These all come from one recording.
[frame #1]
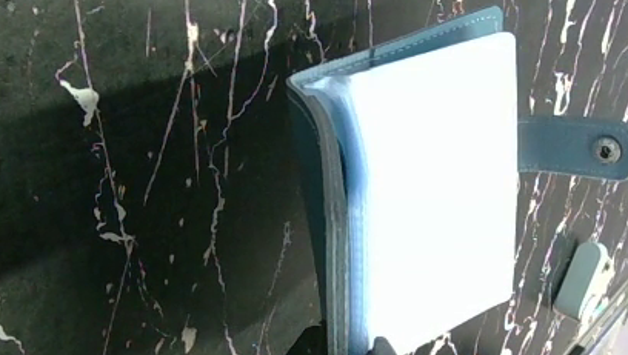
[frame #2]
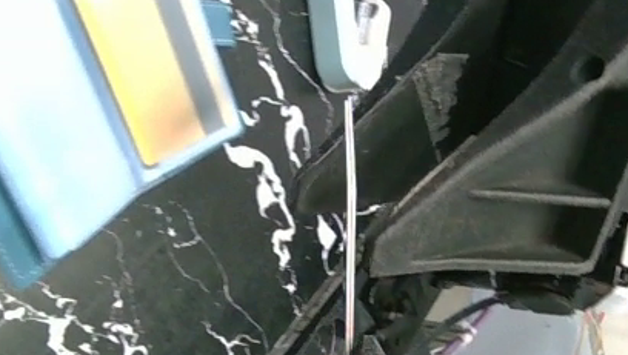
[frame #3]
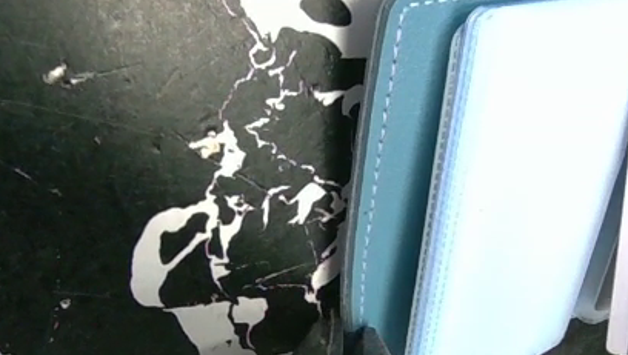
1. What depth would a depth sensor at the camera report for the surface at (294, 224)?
It's about 5.1 inches away.
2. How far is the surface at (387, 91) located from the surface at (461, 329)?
~2.4 inches
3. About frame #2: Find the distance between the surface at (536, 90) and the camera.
Close to 7.5 inches.
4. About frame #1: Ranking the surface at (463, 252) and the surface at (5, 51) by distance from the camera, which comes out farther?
I think the surface at (463, 252).
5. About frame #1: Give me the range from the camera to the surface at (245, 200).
The surface at (245, 200) sits about 7.8 inches away.
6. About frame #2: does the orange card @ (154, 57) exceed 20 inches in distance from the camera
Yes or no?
no
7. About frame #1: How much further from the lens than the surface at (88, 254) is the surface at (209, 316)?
Approximately 1.7 inches.
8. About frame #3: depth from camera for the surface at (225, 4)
It's roughly 4.1 inches from the lens.
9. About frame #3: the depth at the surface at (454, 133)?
Its depth is about 4.7 inches.
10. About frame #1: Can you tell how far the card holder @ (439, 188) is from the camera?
Depth: 6.6 inches.
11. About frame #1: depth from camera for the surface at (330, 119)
Close to 4.8 inches.
